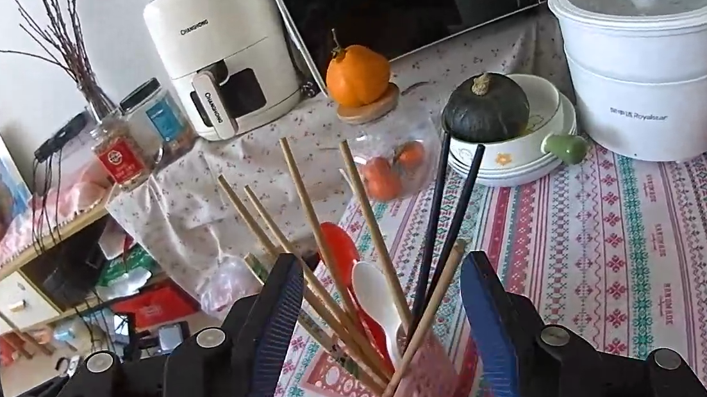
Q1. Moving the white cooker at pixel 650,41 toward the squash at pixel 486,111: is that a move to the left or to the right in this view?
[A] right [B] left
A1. [B] left

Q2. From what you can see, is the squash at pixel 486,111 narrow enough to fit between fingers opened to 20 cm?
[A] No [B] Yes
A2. [B] Yes

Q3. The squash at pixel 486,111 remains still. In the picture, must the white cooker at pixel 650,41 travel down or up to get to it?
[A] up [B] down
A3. [B] down

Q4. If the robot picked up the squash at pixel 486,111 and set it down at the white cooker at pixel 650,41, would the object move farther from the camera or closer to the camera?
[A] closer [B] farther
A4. [A] closer

